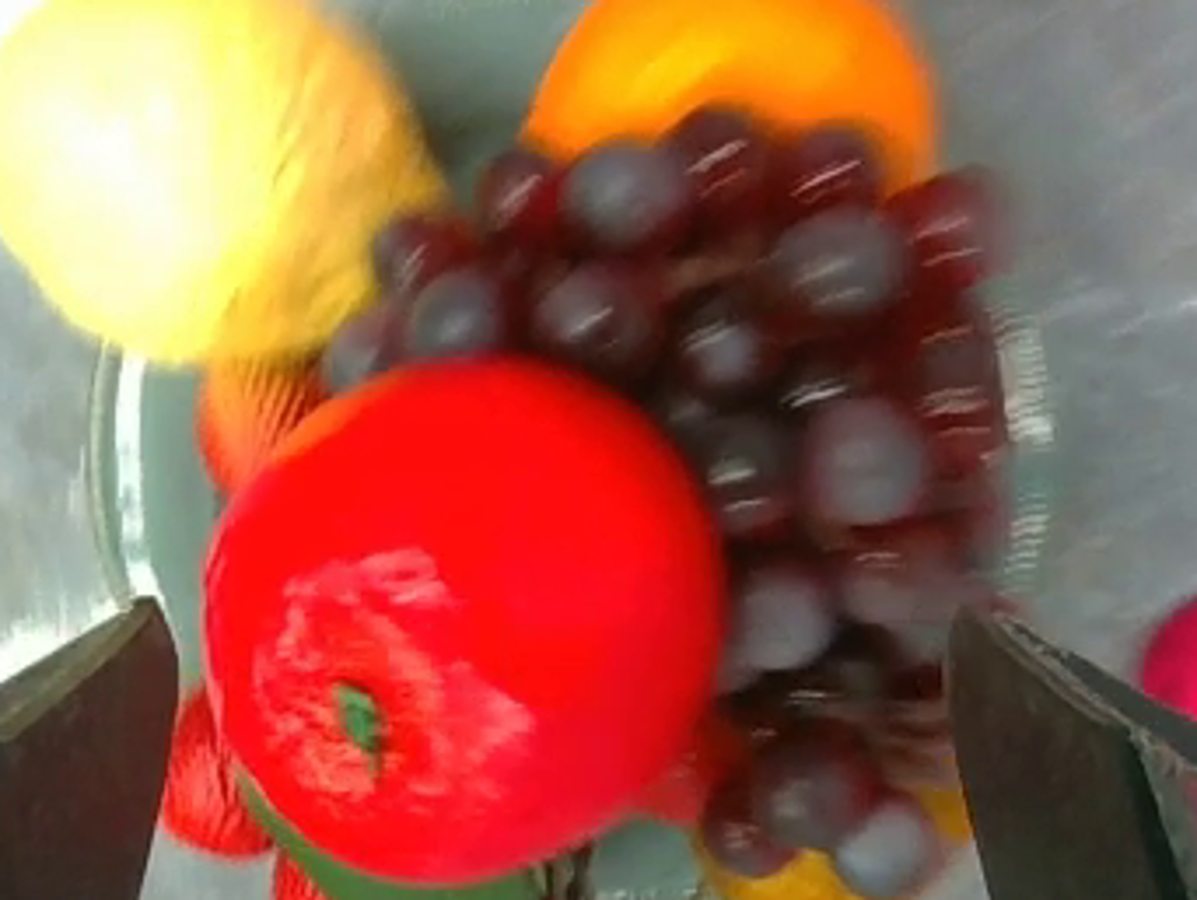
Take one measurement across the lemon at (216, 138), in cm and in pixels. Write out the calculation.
Physical size ≈ 7.3 cm
Endpoints: (51, 303), (336, 19)
Apparent size = √((336 − 51)² + (303 − 19)²) = 402 px
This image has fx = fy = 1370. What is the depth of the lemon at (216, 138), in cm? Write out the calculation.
Distance from the camera = focal length × physical size ÷ apparent size = 1370 × 7.3 ÷ 402 = 24.9 cm
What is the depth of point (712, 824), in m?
0.248
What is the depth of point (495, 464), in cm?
18.6
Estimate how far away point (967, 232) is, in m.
0.225
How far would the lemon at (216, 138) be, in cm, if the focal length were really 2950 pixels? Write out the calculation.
Distance from the camera = focal length × physical size ÷ apparent size = 2950 × 7.3 ÷ 402 = 53.6 cm
